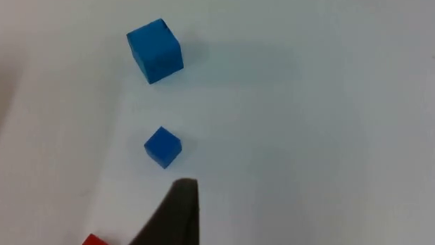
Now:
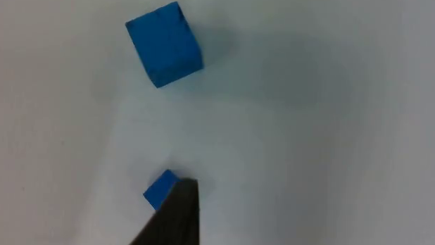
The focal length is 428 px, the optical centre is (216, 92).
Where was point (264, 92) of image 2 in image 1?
[230, 78]
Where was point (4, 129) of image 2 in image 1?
[37, 123]
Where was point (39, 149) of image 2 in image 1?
[64, 133]
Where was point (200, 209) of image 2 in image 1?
[191, 159]
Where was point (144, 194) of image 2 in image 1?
[145, 145]
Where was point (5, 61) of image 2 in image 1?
[38, 79]
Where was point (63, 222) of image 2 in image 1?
[85, 181]
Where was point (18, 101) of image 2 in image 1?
[48, 104]
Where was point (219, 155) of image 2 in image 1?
[201, 122]
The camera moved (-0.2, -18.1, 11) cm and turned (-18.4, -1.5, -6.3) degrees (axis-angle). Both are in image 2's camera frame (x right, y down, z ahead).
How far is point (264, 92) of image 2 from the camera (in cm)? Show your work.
Same point in image 1: (230, 78)
Lens distortion: small
Corrected for the turn = (230, 78) rotated by (18.4, 1.5, 6.3) degrees = (252, -63)
Shift in y = -63 − 92 = -155 px
Pixels from centre = -63 − 92 = -155 px
Depth = (focal length × move down − pixels from centre × move ahead) ÷ shift = (428 × (-18.1) − (-155) × 11) ÷ (-155) = (-7746.8 − (-1705)) ÷ (-155) = -6041.8 ÷ (-155) = 39.0 cm
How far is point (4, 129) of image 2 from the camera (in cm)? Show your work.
Same point in image 1: (37, 123)
Lens distortion: small
Corrected for the turn = (37, 123) rotated by (18.4, 1.5, 6.3) degrees = (49, -36)
Shift in y = -36 − 129 = -165 px
Pixels from centre = -36 − 92 = -128 px
Depth = (focal length × move down − pixels from centre × move ahead) ÷ shift = (428 × (-18.1) − (-128) × 11) ÷ (-165) = (-7746.8 − (-1408)) ÷ (-165) = -6338.8 ÷ (-165) = 38.4 cm
